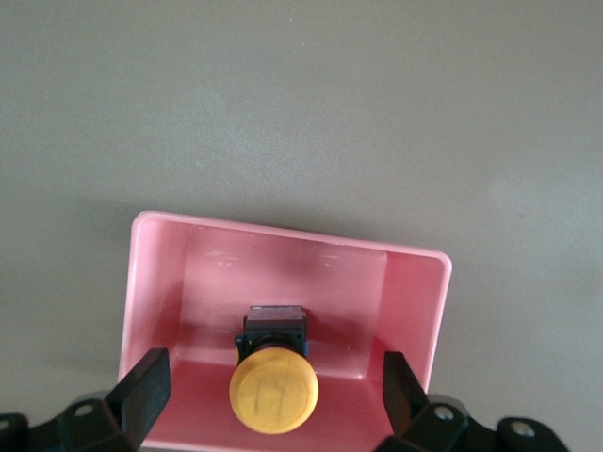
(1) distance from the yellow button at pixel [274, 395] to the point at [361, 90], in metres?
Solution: 0.179 metres
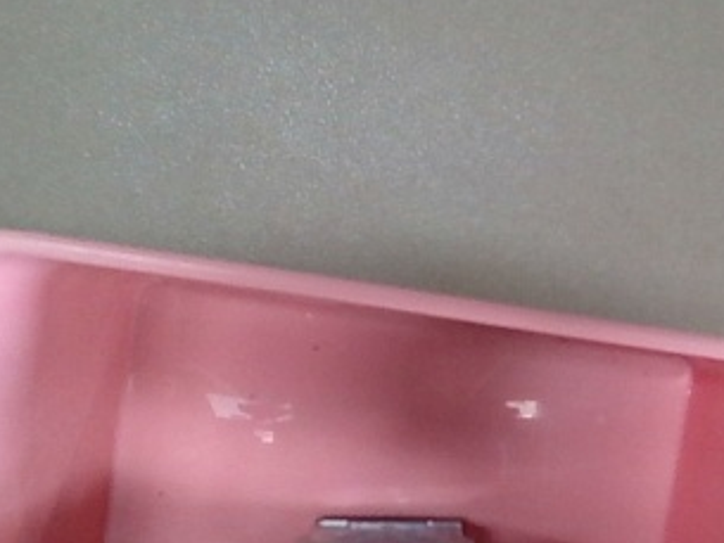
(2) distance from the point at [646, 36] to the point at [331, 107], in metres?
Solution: 0.071 metres
